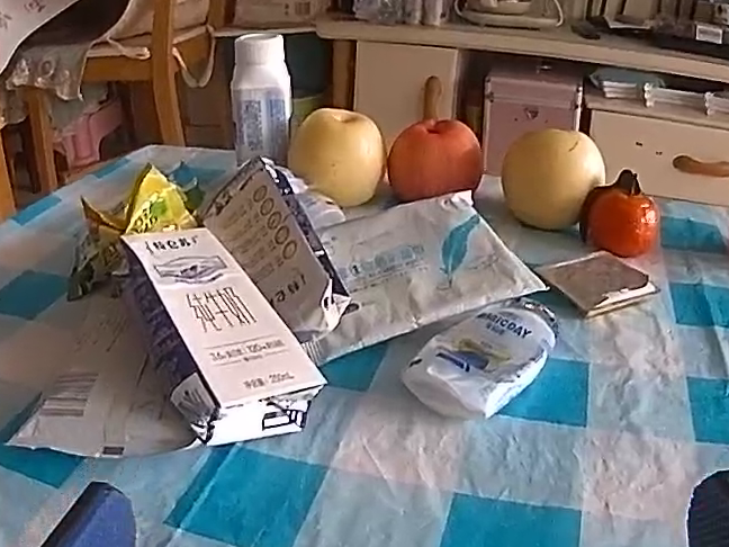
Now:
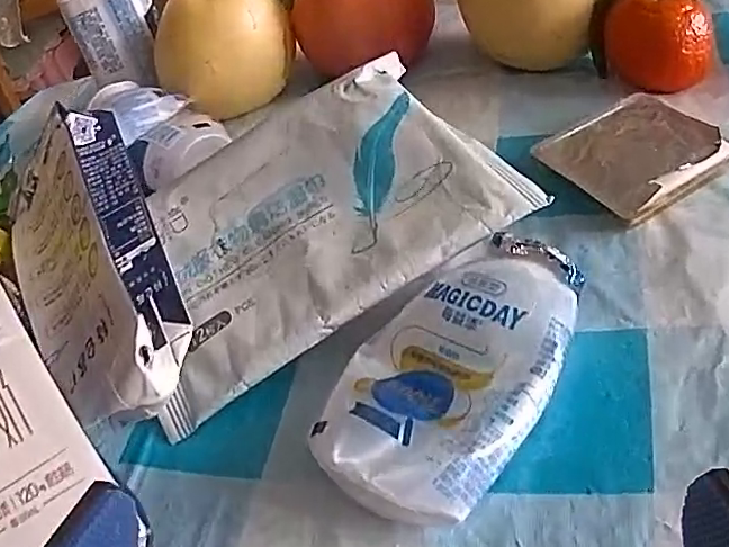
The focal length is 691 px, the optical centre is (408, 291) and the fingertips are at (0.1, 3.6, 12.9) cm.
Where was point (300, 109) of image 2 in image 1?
[416, 206]
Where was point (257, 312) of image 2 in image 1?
[376, 307]
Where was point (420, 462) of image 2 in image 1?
[473, 381]
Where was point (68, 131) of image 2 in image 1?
[269, 174]
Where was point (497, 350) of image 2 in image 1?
[513, 347]
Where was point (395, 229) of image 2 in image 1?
[462, 282]
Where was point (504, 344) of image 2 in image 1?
[517, 345]
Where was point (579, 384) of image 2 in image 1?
[550, 378]
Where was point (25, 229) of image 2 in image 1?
[216, 224]
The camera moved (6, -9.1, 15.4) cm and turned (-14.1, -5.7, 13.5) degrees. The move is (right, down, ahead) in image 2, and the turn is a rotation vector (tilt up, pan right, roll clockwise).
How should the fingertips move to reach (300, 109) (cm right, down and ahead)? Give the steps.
Match in image 1: (416, 206)
Lens distortion: small
Without the rotation = (416, 206) rotated by (14.1, 5.7, -13.5) degrees = (445, 17)
Parallax in x = 445 − 300 = 145 px
Pixels from centre = 445 − 408 = 37 px
Depth = (focal length × move right − pixels from centre × move ahead) ÷ parallax = (691 × 6 − 37 × 15.4) ÷ 145 = (4146 − 569.8) ÷ 145 = 3576.2 ÷ 145 = 24.7 cm
Right of the camera ≈ -4.0 cm
Down from the camera ≈ -6.7 cm
From the fingertips = (right, down, depth) − fingertips = (-4.0, -6.7, 24.7) − (0.1, 3.6, 12.9) = (-4.1, -10.3, 11.8) cm
Between the fingers? no
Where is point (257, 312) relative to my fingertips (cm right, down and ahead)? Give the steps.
Match in image 1: (376, 307)
Lens distortion: small
Without the rotation = (376, 307) rotated by (14.1, 5.7, -13.5) degrees = (429, 135)
Parallax in y = 135 − 312 = -177 px
Pixels from centre = 135 − 291 = -156 px
Depth = (focal length × move down − pixels from centre × move ahead) ÷ parallax = (691 × (-9.1) − (-156) × 15.4) ÷ (-177) = (-6288.1 − (-2402.4)) ÷ (-177) = -3885.7 ÷ (-177) = 22.0 cm
Right of the camera = (x − centre x) × depth ÷ focal length = (257 − 408) × 22.0 ÷ 691 = -4.8 cm
Down from the camera = (y − centre y) × depth ÷ focal length = (312 − 291) × 22.0 ÷ 691 = 0.7 cm
From the fingertips = (right, down, depth) − fingertips = (-4.8, 0.7, 22.0) − (0.1, 3.6, 12.9) = (-4.9, -2.9, 9.1) cm
Between the fingers? no
